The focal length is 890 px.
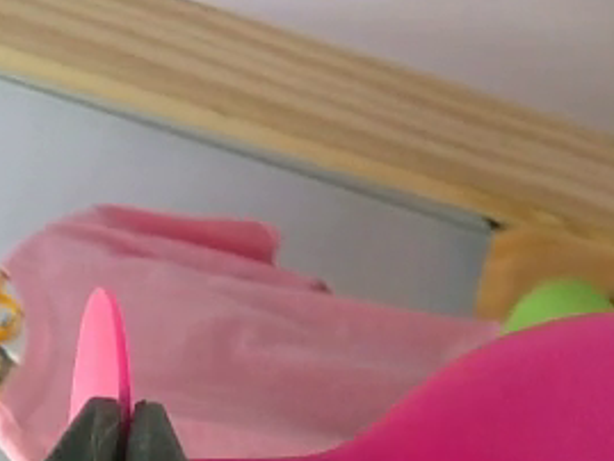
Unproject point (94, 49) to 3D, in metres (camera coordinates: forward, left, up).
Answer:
(0.323, 0.078, 0.066)

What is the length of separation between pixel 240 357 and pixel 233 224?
172mm

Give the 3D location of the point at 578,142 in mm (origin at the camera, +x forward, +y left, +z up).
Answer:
(386, -108, 35)

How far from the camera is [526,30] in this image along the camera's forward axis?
0.620 metres

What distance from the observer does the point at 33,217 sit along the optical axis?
95.7 centimetres

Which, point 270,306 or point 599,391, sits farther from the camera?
point 270,306

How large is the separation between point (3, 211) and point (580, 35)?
0.617 m

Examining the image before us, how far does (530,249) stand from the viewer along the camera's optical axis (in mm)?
951

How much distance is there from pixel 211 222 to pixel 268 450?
1.031 ft

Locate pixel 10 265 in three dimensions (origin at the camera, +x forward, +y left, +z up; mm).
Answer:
(682, 236, -27)

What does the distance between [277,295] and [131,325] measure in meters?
0.150

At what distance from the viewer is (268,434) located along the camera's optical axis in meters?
0.566

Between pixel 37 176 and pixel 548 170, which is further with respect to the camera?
pixel 37 176

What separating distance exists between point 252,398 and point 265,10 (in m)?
0.292

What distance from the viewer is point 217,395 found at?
0.644 m

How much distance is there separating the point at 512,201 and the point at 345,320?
0.424 m

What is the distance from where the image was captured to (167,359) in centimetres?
65.2

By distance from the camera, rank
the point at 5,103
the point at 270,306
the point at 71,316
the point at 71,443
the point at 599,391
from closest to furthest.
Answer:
the point at 71,443 → the point at 599,391 → the point at 71,316 → the point at 270,306 → the point at 5,103

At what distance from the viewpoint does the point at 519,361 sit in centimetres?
19.4

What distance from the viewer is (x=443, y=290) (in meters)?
1.077

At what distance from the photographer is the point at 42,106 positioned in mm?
972

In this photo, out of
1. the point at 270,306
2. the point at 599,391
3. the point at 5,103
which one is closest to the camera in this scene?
the point at 599,391

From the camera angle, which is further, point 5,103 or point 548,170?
point 5,103
